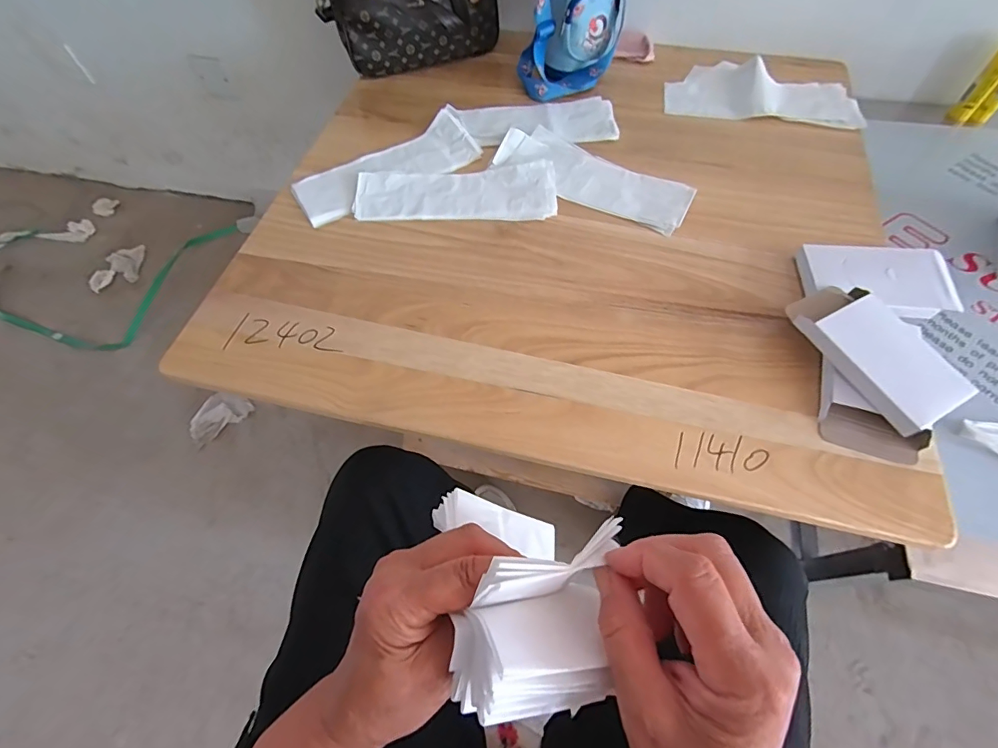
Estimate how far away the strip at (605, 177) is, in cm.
62.1
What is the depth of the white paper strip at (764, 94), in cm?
70.2
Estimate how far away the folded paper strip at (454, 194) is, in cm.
61.1
